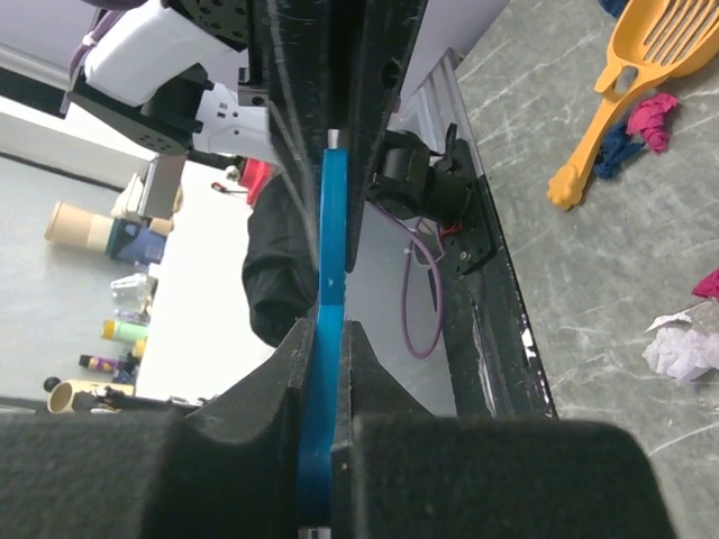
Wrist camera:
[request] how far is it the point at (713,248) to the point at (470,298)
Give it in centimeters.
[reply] Around 25.3 cm, point to point.
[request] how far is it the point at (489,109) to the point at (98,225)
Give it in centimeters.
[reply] Around 268.4 cm, point to point.
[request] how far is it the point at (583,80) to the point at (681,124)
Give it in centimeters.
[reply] Around 13.5 cm, point to point.
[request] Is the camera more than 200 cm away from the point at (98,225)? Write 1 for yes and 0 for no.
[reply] 1
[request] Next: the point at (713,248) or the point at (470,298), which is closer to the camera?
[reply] the point at (713,248)
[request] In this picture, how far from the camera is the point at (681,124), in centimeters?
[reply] I'd say 40.6 cm.
